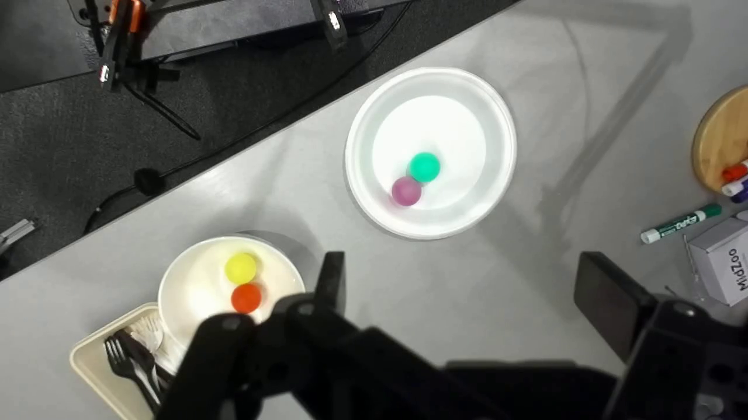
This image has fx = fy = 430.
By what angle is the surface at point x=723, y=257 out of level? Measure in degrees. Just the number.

2

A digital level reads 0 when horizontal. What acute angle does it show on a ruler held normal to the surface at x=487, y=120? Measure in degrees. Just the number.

48

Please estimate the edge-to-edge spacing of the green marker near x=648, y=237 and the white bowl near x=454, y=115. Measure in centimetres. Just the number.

23.9

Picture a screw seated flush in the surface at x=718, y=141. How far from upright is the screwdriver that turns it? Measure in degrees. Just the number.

2

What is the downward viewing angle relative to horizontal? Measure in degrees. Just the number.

73

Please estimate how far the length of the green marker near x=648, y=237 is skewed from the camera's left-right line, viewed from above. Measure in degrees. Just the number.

22

